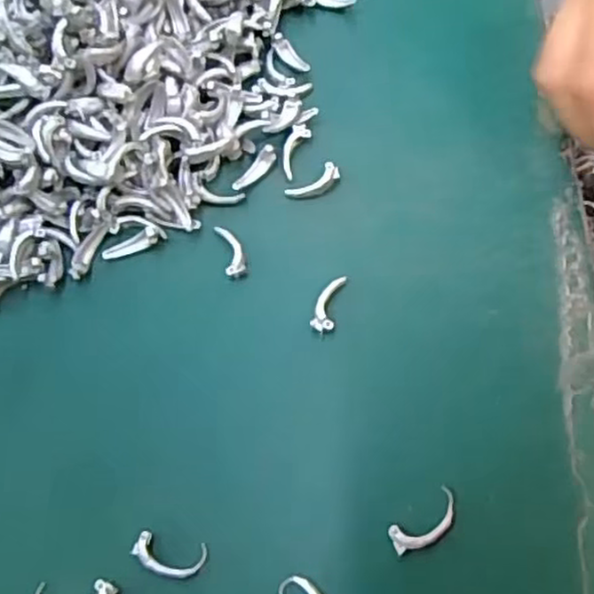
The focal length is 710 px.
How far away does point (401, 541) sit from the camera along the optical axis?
0.20 meters

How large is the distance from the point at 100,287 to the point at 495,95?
6.13 inches

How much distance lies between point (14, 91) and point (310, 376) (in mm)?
136

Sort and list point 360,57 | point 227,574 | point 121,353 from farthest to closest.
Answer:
point 360,57 → point 121,353 → point 227,574

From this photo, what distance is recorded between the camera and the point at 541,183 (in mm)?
242

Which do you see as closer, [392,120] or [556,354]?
[556,354]

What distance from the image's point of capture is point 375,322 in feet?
0.75

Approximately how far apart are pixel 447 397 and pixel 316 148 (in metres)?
0.10

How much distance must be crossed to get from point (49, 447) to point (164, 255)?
0.237 feet

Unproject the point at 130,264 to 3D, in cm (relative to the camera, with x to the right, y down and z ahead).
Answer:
(-5.7, -1.1, 24.5)

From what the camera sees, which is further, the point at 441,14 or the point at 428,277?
the point at 441,14

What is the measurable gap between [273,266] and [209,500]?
7.8 centimetres

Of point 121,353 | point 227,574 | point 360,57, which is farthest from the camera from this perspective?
point 360,57

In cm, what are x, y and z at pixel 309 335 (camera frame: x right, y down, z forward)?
(0.4, 1.2, 23.1)

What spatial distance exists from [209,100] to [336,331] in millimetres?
98

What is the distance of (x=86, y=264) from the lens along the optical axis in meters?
0.24

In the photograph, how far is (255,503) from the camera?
0.21 m

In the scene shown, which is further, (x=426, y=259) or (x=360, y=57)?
(x=360, y=57)

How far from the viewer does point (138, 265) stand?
245 mm

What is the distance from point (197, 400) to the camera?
0.23 m

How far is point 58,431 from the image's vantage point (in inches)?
8.90

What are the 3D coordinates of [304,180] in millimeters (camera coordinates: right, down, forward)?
(3, -41, 250)

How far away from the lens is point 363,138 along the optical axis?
0.25 meters
